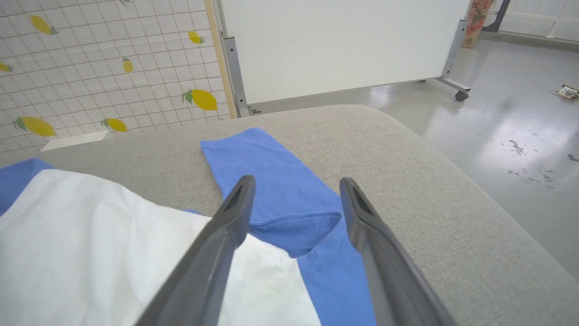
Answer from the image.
Hey, which is nearer the camera, the spot at x=422, y=154 or the spot at x=303, y=35?
(1) the spot at x=303, y=35 (2) the spot at x=422, y=154

(2)

how far away is the spot at x=410, y=88 from the camera in this shot
(1) 228 mm (2) 417 mm (3) 1392 mm (4) 762 mm

(3)

Is the spot at x=212, y=22 farther from the camera than the spot at x=427, y=239?
(1) Yes (2) No

(1)

Need to know if the spot at x=180, y=38 is further from the camera than the spot at x=253, y=26.
(1) No (2) Yes

(1)

How far is the spot at x=410, y=88 from the spot at x=180, y=38?
(1) 1860 mm (2) 1304 mm

(2)

Distance from the spot at x=427, y=239 to the spot at x=303, y=35?
(1) 991 mm (2) 507 mm (3) 1939 mm

(1)

